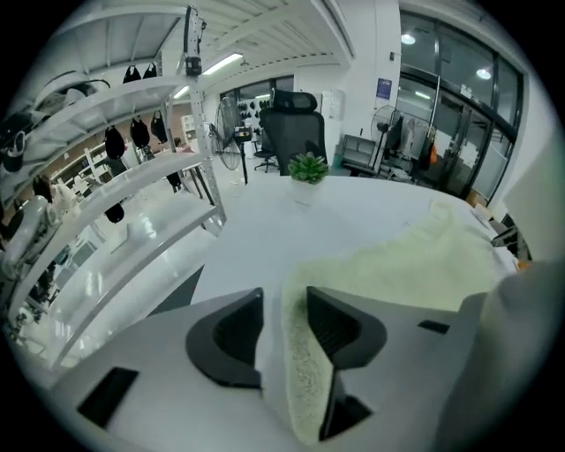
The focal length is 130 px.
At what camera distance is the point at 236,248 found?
0.172m

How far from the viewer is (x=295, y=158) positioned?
32.96 inches

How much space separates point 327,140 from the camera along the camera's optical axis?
100.26 inches

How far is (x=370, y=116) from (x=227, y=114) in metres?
2.869

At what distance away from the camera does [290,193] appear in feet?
0.925

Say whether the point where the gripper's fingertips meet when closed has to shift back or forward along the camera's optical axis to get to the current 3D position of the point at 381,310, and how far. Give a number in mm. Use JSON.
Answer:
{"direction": "back", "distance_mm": 48}

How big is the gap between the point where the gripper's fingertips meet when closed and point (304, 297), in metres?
0.031

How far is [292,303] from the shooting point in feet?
0.404

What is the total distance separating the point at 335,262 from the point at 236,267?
12.4 cm

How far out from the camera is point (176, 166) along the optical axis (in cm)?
53.5

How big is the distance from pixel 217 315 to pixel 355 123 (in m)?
3.584

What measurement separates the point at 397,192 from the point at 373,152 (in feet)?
9.865

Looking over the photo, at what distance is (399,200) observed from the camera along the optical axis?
286mm

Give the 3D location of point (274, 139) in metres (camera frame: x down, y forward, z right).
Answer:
(-0.534, 0.732, -0.047)

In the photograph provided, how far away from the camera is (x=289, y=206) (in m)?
0.247

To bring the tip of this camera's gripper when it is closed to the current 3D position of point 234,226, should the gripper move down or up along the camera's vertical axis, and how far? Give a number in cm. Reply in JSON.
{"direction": "up", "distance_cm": 5.2}

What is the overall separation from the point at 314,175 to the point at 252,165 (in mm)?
3696

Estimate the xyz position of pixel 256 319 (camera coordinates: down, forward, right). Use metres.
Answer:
(0.075, 0.093, -0.021)

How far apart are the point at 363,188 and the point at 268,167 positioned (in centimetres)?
337.9

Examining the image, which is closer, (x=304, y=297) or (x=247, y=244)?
(x=304, y=297)

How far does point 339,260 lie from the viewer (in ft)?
0.528

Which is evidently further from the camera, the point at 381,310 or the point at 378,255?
the point at 378,255

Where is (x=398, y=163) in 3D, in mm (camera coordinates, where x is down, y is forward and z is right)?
(-1453, 2353, 2714)

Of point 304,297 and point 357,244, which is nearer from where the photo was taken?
point 304,297

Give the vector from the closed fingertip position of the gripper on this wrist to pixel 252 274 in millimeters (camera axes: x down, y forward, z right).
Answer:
(4, 36, -43)

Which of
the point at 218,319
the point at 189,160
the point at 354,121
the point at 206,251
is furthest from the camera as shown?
the point at 354,121

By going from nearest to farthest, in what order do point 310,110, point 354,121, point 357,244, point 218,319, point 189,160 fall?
point 218,319
point 357,244
point 189,160
point 310,110
point 354,121
